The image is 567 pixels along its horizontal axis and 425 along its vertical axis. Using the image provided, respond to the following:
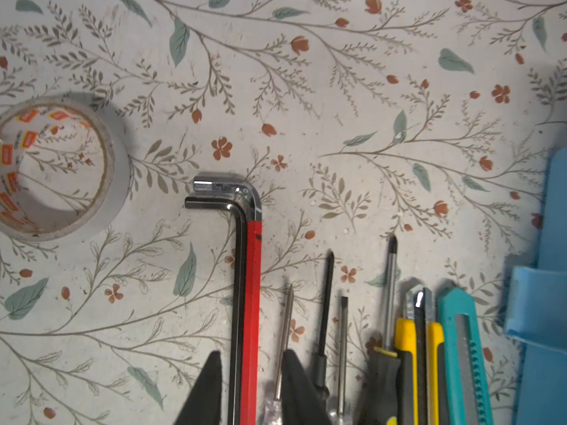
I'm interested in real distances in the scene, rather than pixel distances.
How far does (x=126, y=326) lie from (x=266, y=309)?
9.8cm

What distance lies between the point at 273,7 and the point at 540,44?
0.764ft

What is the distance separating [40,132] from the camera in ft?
0.557

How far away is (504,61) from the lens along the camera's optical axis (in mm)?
249

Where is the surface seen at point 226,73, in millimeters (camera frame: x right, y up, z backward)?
(-46, 104, -206)

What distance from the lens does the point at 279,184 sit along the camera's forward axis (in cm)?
20.0

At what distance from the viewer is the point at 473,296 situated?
0.212m

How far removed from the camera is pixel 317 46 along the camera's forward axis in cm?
22.3

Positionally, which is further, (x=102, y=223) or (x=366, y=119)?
(x=366, y=119)

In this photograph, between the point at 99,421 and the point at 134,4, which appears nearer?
the point at 99,421

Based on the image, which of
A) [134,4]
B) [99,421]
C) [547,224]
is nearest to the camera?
[99,421]

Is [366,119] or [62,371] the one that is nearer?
[62,371]

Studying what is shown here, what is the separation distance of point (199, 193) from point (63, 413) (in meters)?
0.163

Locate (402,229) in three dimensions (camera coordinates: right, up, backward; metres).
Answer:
(0.088, -0.013, -0.211)

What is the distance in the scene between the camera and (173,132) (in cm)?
19.2

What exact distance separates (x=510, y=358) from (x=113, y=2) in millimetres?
399

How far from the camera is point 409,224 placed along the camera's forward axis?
8.35 inches

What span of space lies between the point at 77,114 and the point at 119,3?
0.107 meters

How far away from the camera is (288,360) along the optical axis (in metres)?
0.088

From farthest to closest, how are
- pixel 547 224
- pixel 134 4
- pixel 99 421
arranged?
1. pixel 547 224
2. pixel 134 4
3. pixel 99 421

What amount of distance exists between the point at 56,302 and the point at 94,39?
0.625 ft

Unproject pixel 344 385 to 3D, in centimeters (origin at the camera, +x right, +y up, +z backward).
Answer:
(3.9, -10.9, -17.9)

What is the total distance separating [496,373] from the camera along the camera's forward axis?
207 mm
